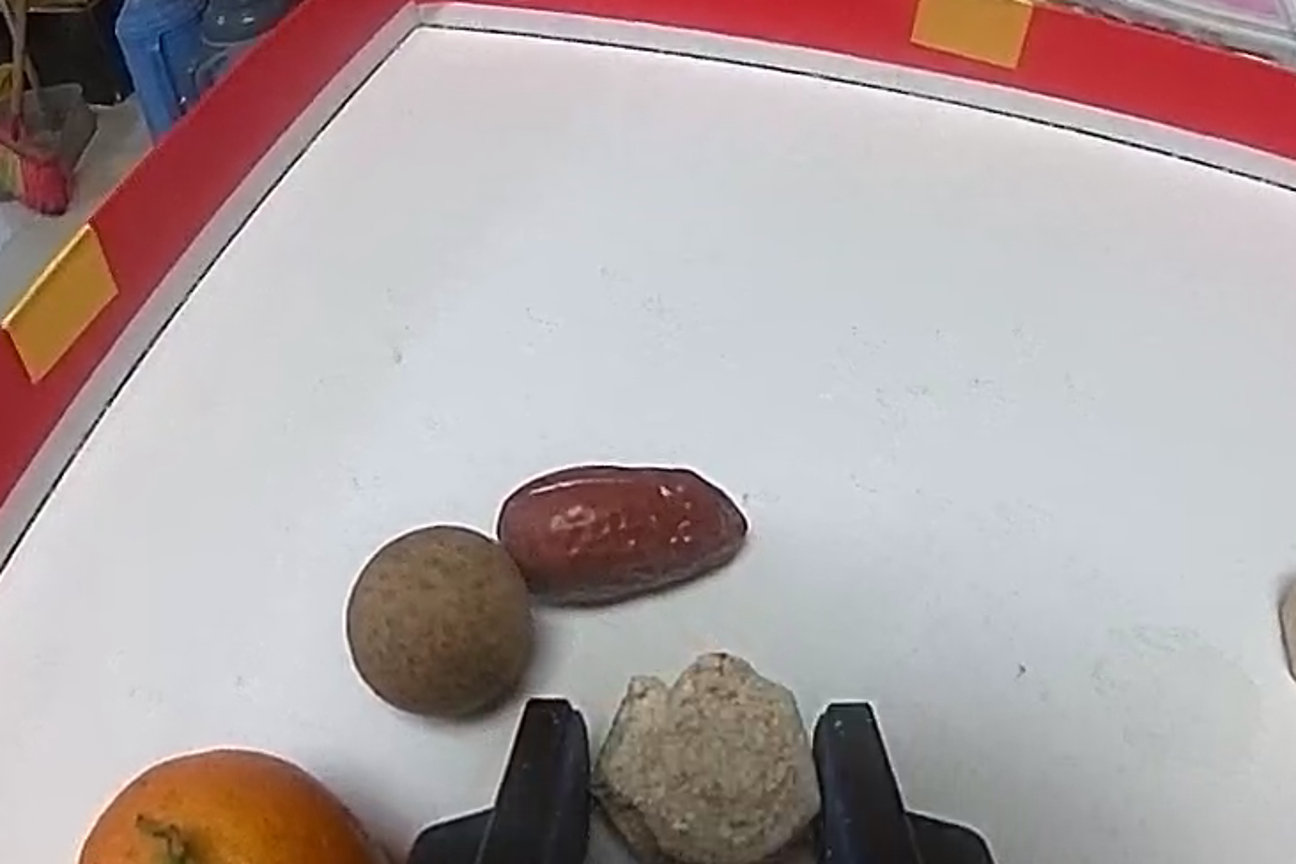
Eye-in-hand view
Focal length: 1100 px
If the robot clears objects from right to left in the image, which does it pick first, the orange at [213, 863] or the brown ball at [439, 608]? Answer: The brown ball
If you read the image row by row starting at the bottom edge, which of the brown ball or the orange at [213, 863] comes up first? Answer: The orange
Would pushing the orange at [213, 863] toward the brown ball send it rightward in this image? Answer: Yes
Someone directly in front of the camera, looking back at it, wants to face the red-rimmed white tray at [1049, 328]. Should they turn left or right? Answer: Left
